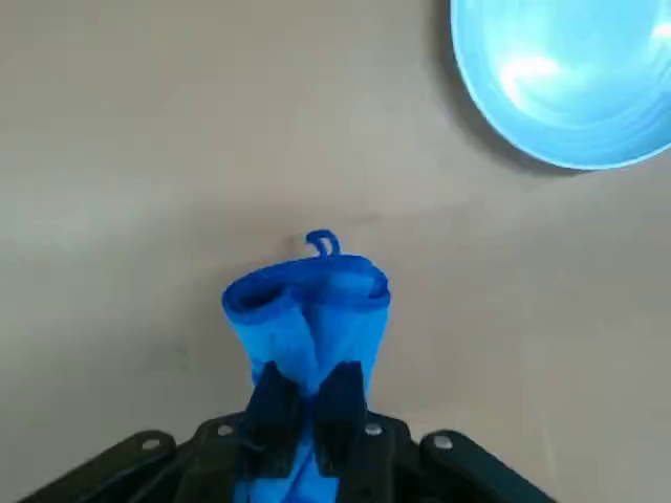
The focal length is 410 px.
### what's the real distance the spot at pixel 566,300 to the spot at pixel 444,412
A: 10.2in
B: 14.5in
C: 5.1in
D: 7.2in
C

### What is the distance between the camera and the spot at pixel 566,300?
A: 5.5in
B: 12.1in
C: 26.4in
B

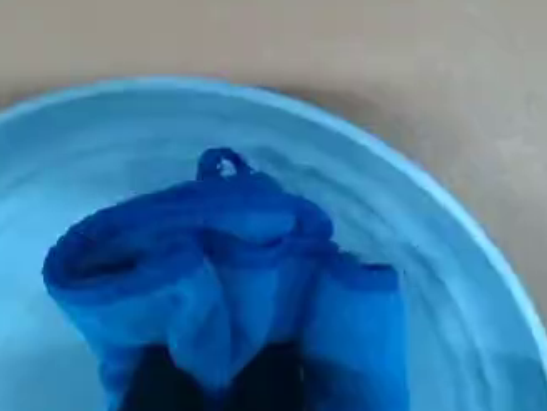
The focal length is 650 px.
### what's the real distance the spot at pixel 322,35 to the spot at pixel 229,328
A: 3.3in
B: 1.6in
A

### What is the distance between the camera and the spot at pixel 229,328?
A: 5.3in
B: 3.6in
A

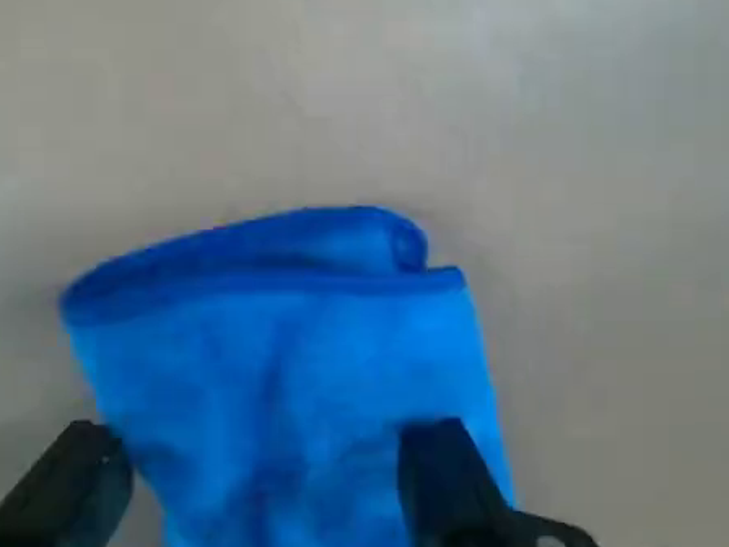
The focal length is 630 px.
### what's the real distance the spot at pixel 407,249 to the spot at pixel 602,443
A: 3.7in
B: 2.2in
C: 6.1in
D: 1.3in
A

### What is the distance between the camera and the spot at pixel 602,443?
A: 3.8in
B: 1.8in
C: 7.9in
C

